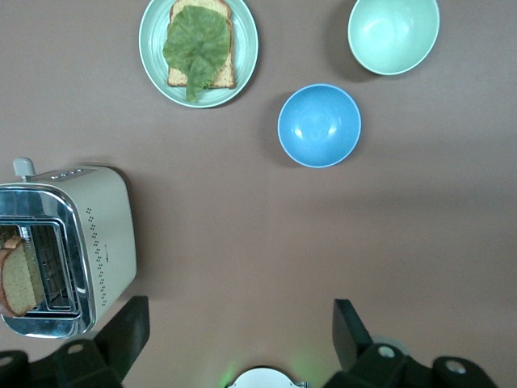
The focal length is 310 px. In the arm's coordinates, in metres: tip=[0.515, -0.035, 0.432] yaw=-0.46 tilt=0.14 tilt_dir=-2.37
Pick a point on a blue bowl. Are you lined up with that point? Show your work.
Blue bowl: at (320, 117)
Where the gripper would land: (266, 179)
Offset right in the image: about 0.097 m
Offset up in the image: about 0.110 m
Image right, in the arm's axes = (cos(yaw), sin(yaw)) = (cos(-0.46), sin(-0.46)) = (0.896, -0.444)
Image up, in the arm's axes = (-sin(yaw), cos(yaw)) = (0.444, 0.896)
Move = offset right * image right + offset up * image up = 0.097 * (0.896, -0.444) + 0.110 * (0.444, 0.896) = (0.136, 0.055) m
Target = tip + move = (0.515, -0.035) + (0.136, 0.055) = (0.651, 0.020) m
Length of the move = sqrt(0.136^2 + 0.055^2) = 0.147 m
Lined up (within 0.02 m)? 0.147 >= 0.02, so no
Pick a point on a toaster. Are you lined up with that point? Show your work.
Toaster: at (69, 213)
Where the gripper would land: (266, 179)
Offset right in the image: about -0.272 m
Offset up in the image: about -0.016 m
Image right, in the arm's axes = (cos(yaw), sin(yaw)) = (cos(-0.46), sin(-0.46)) = (0.896, -0.444)
Image up, in the arm's axes = (-sin(yaw), cos(yaw)) = (0.444, 0.896)
Move = offset right * image right + offset up * image up = -0.272 * (0.896, -0.444) + (-0.016) * (0.444, 0.896) = (-0.251, 0.106) m
Target = tip + move = (0.515, -0.035) + (-0.251, 0.106) = (0.264, 0.071) m
Length of the move = sqrt((-0.251)^2 + 0.106^2) = 0.272 m
Lined up (within 0.02 m)? 0.272 >= 0.02, so no
